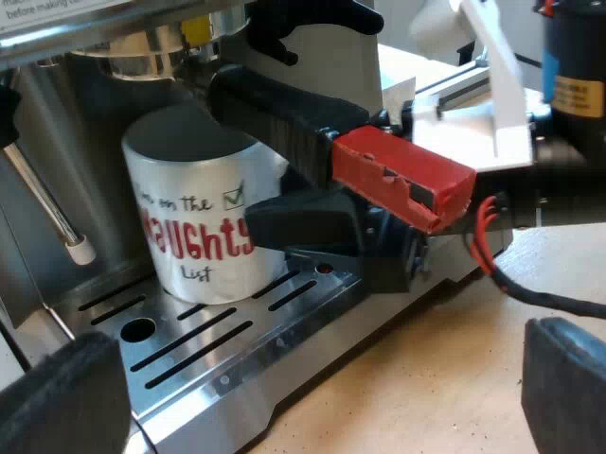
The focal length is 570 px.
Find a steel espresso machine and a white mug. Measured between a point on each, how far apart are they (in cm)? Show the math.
Steel espresso machine: pixel (63, 170), depth ≈ 31.3 cm
White mug: pixel (196, 170), depth ≈ 28.0 cm
Offset across the image ≈ 7.8 cm
Depth offset = 31.3 − 28.0 = 3.3 cm
Straight-line distance = √(offset across the image² + depth offset²) = √(7.8² + 3.3²) = 8.5 cm
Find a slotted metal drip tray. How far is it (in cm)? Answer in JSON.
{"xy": [180, 345], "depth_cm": 31.0}
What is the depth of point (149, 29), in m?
0.203
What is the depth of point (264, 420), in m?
0.314
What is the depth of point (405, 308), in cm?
40.6
